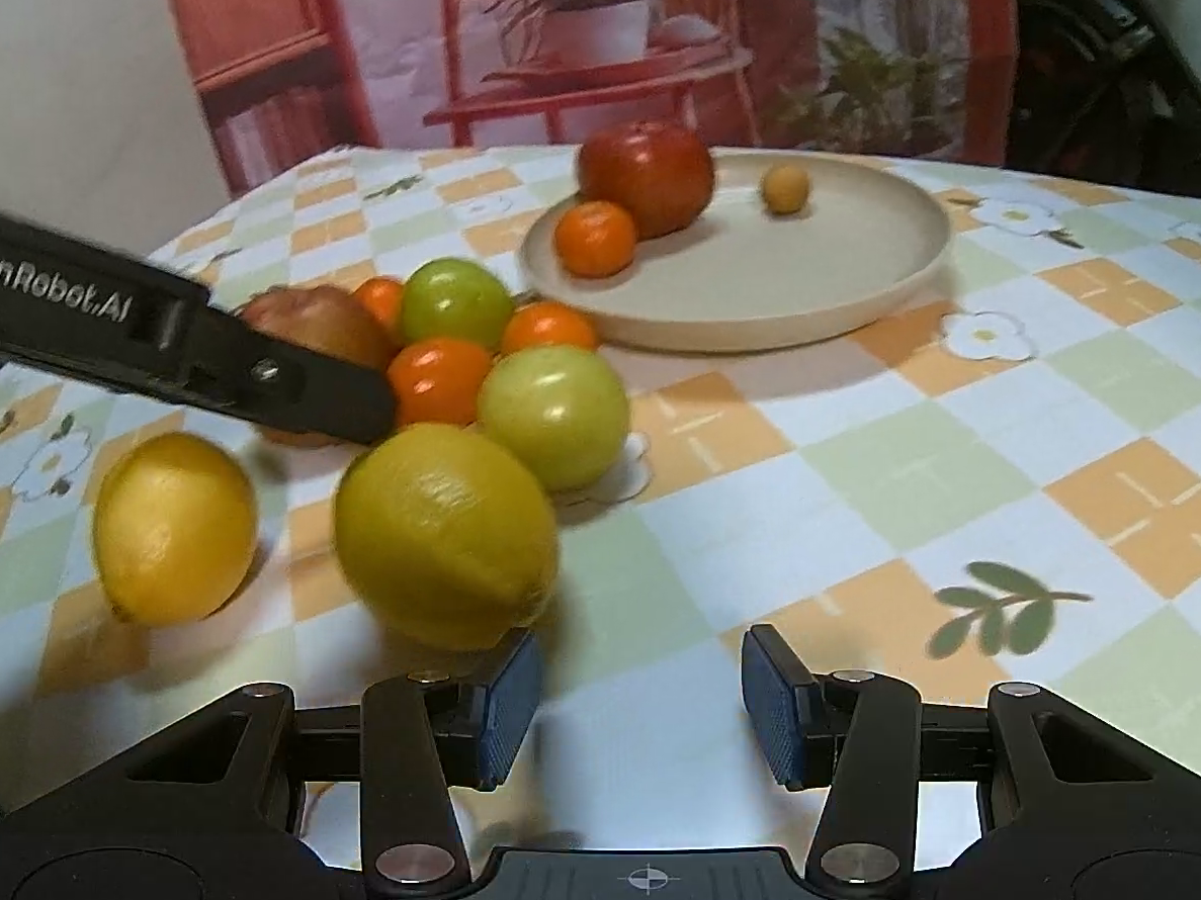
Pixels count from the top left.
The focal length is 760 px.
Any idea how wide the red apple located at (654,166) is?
The physical width of the red apple located at (654,166) comes out to 6.6 centimeters.
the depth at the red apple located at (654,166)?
The red apple located at (654,166) lies at roughly 33.8 centimeters from the camera.
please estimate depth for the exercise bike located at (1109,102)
Measured from the camera, the exercise bike located at (1109,102) is 97.9 centimeters away.
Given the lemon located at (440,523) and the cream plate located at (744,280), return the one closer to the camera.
In the comparison between the lemon located at (440,523) and the cream plate located at (744,280), the closer to the camera is the lemon.
